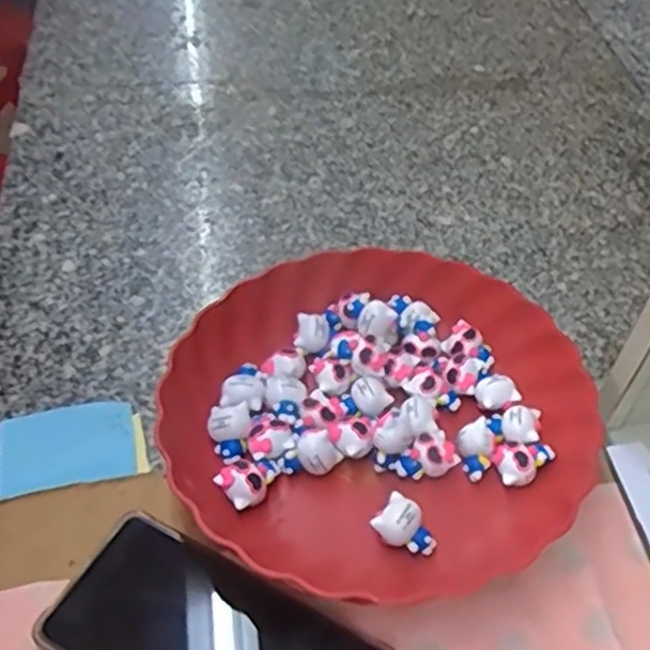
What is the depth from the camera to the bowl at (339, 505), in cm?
45.2
